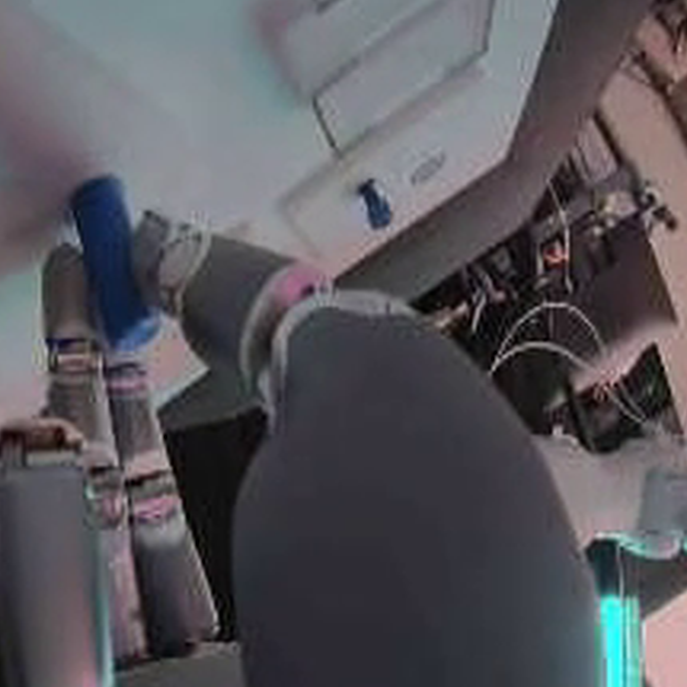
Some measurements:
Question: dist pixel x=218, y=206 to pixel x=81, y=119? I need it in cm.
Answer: 8.0 centimetres

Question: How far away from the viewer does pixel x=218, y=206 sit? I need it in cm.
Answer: 17.2 centimetres

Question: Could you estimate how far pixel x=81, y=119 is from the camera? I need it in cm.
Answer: 9.5 centimetres

